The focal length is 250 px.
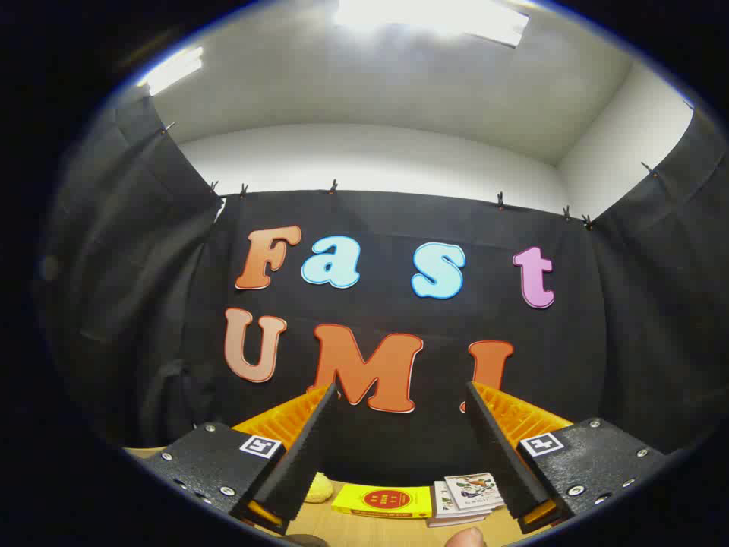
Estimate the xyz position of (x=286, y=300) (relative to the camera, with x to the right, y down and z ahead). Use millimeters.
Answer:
(-309, 117, 947)

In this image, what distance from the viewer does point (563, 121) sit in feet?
4.719

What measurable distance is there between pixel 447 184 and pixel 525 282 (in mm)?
1281

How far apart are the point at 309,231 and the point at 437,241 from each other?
1.871ft

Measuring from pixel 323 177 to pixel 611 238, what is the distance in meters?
2.006

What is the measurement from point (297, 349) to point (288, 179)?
1542 millimetres

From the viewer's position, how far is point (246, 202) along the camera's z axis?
4.335ft

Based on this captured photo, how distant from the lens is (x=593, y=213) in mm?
1539

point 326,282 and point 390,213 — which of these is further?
point 390,213

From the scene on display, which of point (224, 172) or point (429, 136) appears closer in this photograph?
point (224, 172)

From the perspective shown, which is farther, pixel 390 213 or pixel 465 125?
pixel 465 125

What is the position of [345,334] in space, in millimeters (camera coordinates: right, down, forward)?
(-72, 241, 840)

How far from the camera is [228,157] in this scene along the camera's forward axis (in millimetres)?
2043

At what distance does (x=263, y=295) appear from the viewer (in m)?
0.976

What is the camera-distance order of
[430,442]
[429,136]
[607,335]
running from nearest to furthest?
[430,442] < [607,335] < [429,136]

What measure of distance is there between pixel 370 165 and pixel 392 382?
5.954 ft

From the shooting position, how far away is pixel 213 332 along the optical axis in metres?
0.956

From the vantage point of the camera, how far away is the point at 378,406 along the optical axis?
700 mm

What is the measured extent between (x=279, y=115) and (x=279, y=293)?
2489mm

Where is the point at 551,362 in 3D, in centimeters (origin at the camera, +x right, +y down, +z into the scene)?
(68.0, 38.2, 67.5)

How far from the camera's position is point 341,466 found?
0.595m

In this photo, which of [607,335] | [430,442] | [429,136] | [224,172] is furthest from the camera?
[429,136]

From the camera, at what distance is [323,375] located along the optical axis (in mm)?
776
